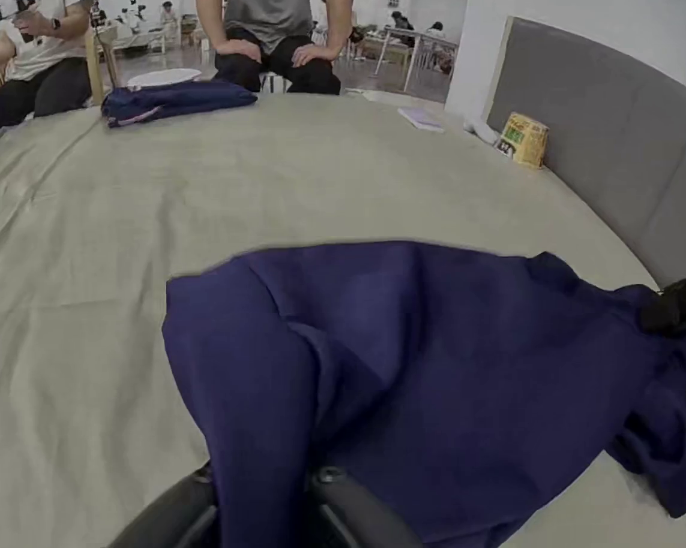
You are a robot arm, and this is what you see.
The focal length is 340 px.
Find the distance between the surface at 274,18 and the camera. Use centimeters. 101.6 centimeters
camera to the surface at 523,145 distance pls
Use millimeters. 731 millimeters
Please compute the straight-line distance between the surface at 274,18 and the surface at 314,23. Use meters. 0.153 meters
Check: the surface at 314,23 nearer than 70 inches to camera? Yep
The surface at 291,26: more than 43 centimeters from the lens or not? Yep
